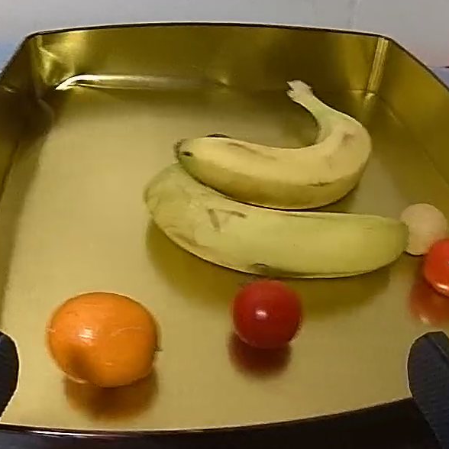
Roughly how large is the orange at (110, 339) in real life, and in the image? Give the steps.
Physical size ≈ 3.8 cm
Edges: (48, 326), (156, 350)
Apparent size = √((156 − 48)² + (350 − 326)²) = 111 px
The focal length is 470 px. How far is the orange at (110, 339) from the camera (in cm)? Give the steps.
Distance = focal length × physical size / apparent size = 470 × 3.8 / 111 = 16.1 cm
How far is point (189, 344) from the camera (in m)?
0.18
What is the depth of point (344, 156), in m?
0.25
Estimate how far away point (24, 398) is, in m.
0.16
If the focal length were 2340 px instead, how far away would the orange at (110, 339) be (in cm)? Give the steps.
Distance = focal length × physical size / apparent size = 2340 × 3.8 / 111 = 80.1 cm
